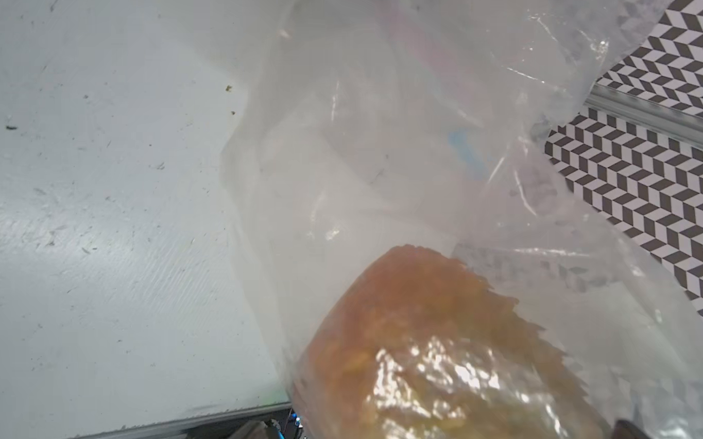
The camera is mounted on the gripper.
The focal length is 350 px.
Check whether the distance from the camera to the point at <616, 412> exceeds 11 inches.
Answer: no
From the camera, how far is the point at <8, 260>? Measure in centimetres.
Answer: around 26.8 centimetres
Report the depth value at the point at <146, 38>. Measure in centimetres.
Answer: around 24.9 centimetres
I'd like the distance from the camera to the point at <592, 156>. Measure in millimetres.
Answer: around 623 millimetres
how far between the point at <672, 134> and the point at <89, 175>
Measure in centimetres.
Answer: around 79.7 centimetres
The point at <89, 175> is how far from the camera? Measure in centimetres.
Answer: around 26.9 centimetres
